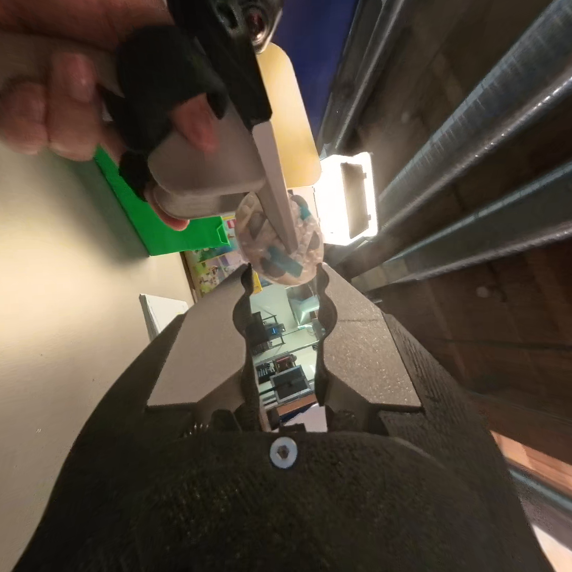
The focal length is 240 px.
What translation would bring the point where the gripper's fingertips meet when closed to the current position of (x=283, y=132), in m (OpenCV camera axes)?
(-0.006, -0.343, 0.403)

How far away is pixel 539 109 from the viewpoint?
1.407 m

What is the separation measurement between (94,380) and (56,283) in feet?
0.204

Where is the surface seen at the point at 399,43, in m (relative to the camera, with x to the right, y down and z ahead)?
(1.181, -2.525, 2.500)

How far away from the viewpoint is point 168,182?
3.93 inches

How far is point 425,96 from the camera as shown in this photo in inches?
97.96

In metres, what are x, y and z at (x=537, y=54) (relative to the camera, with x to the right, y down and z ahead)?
(1.370, -1.262, 1.309)

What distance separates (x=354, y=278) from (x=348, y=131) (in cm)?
229.5

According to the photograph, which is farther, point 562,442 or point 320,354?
point 562,442

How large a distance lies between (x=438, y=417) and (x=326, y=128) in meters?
2.276

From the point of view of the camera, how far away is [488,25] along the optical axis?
1848 millimetres

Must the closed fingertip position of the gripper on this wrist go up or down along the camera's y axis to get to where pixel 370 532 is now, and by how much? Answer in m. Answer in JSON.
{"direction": "down", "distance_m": 0.055}

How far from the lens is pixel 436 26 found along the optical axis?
6.855 ft

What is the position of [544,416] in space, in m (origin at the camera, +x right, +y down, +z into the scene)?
(2.310, 1.162, 2.145)

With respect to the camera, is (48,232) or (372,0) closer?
(48,232)

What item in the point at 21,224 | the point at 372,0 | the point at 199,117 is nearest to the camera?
the point at 199,117

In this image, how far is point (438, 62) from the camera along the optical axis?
2.185 m

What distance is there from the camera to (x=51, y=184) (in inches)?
6.47

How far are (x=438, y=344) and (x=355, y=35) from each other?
355.9 cm

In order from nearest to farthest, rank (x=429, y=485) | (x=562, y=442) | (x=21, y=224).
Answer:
(x=429, y=485) → (x=21, y=224) → (x=562, y=442)

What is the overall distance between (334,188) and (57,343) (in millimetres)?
615

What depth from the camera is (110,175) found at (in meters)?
0.251

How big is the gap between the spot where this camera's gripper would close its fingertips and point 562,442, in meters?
3.125

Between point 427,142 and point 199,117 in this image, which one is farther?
point 427,142

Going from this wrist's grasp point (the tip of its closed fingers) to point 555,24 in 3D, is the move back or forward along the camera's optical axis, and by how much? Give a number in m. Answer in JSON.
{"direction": "forward", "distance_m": 1.064}

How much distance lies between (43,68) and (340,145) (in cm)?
409.0

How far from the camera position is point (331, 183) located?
0.629 m
